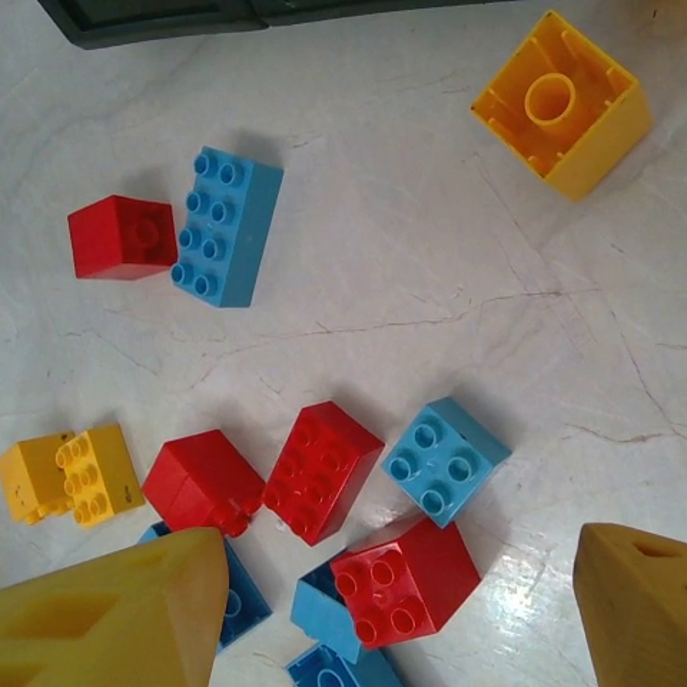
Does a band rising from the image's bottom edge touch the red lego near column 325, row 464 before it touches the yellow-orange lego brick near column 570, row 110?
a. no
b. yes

b

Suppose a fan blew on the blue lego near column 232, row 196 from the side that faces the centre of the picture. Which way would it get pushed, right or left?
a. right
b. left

b

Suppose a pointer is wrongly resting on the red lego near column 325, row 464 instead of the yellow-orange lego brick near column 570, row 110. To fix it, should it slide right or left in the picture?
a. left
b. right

b

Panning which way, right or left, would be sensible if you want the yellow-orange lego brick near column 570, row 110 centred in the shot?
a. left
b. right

b

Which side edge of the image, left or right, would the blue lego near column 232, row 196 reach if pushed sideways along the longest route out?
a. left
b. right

b

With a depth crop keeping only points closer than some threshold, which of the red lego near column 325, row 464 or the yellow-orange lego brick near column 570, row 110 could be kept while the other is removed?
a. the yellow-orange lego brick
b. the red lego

a

